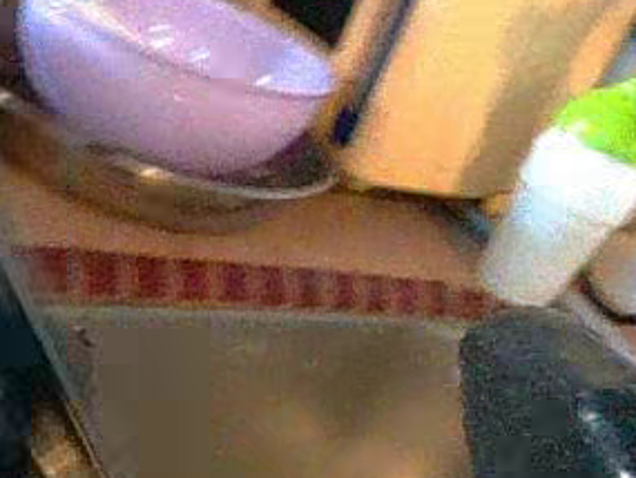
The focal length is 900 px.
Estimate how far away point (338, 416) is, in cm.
41.7
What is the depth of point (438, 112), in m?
0.427
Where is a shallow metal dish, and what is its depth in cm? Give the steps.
Pixel: (128, 186)
Opposite edges: (0, 146), (314, 194)
Span in the image = sqrt((314 - 0)^2 + (194 - 146)^2) = 318 px
Actual span: about 12.5 cm
Distance = focal length * actual span / span in the image = 900 * 12.5 / 318 = 35.4 cm
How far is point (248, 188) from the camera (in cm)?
37.0
